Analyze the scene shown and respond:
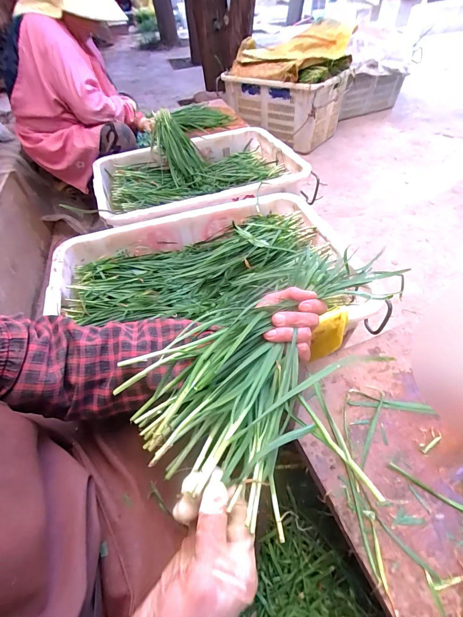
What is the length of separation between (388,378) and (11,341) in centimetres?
59.1

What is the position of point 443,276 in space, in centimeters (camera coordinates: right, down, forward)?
(78.8, -11.9, 111.3)

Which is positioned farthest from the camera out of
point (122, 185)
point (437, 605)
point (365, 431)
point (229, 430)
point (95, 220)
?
point (95, 220)

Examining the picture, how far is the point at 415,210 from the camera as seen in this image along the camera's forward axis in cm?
141.1

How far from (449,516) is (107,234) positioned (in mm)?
889

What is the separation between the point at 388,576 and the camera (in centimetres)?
39.2

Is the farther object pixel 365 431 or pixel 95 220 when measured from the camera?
pixel 95 220

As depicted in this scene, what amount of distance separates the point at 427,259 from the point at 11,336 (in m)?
1.333

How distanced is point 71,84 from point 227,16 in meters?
1.830

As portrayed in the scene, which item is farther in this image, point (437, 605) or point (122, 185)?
point (122, 185)

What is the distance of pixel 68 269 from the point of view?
0.750m

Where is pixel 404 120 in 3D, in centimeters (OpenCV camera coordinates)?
(123.3, -133.5, 212.6)

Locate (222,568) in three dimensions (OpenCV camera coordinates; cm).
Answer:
(-0.6, 19.1, 21.9)

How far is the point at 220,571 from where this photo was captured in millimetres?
218

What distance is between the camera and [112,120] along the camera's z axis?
108.9cm

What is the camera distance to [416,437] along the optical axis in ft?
1.660

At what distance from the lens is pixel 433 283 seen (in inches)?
42.58

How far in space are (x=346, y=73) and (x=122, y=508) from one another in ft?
7.307

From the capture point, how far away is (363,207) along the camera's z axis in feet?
4.737

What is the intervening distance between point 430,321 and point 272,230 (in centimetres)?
64.0

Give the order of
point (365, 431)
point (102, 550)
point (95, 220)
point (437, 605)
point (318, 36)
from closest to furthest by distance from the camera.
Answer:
1. point (102, 550)
2. point (437, 605)
3. point (365, 431)
4. point (95, 220)
5. point (318, 36)

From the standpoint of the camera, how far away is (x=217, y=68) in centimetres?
197.2

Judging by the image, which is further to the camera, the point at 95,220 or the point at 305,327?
the point at 95,220
